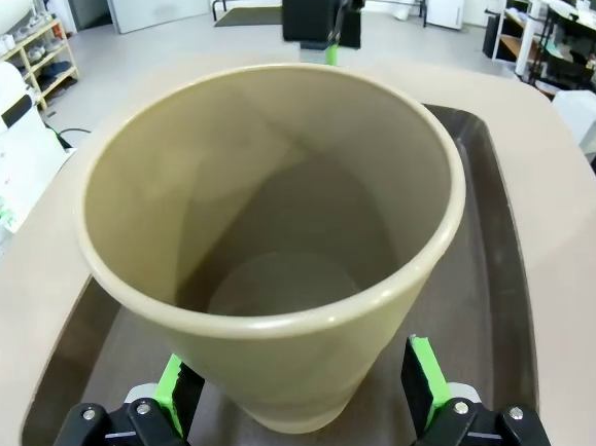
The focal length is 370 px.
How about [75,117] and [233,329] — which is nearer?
[233,329]

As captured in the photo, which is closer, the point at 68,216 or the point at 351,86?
the point at 351,86

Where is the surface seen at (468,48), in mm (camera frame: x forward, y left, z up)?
(2658, -1416, 1464)

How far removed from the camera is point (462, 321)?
8.68 inches

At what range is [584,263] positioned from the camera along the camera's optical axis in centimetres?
24.4

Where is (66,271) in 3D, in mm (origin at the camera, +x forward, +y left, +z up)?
(266, 191, -39)

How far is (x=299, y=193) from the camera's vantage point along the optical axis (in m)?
0.141

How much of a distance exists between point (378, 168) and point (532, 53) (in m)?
2.689

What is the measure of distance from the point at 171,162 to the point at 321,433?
15.7cm

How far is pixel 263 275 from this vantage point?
0.518ft

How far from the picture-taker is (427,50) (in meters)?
2.580

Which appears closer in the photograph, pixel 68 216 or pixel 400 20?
pixel 68 216

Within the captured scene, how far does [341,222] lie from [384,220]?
2.3 cm

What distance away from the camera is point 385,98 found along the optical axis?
0.335 ft

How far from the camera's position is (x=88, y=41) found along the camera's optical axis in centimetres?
344.2

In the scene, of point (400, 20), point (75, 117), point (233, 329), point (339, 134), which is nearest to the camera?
point (233, 329)

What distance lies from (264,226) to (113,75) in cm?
309.4

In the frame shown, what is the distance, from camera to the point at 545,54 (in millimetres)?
1834

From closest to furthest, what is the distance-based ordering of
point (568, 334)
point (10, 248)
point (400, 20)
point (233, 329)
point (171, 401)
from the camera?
point (233, 329), point (171, 401), point (568, 334), point (10, 248), point (400, 20)

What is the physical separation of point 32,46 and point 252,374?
326.7 centimetres

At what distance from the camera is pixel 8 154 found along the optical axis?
16.30 inches

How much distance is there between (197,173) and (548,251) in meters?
0.275

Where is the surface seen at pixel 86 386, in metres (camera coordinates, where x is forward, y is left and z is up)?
(0.198, 0.136, -0.104)
